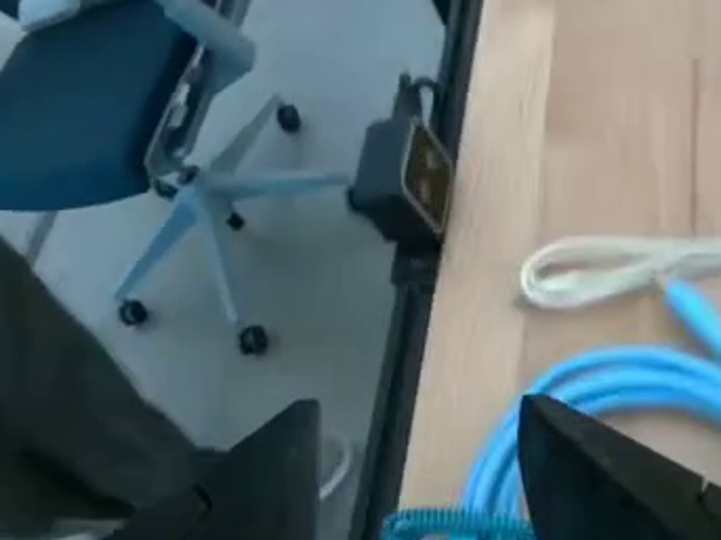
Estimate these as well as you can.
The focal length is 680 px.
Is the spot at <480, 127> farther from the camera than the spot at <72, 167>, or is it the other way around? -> the spot at <72, 167>
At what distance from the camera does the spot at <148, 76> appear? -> 109.9 centimeters
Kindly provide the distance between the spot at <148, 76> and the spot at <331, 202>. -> 58.8 centimeters
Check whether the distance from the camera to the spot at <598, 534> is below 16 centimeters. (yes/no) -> yes
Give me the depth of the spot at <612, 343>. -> 27.5 centimeters
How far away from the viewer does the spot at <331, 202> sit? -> 159.7 centimeters
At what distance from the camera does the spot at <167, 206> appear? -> 184.8 centimeters
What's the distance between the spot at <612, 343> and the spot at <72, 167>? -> 99.8 centimeters
